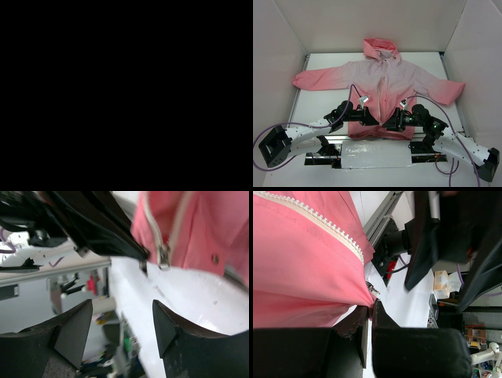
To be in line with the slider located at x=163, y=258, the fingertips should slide 4 centimetres right.
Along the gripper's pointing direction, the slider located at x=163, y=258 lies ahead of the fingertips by 3 centimetres.
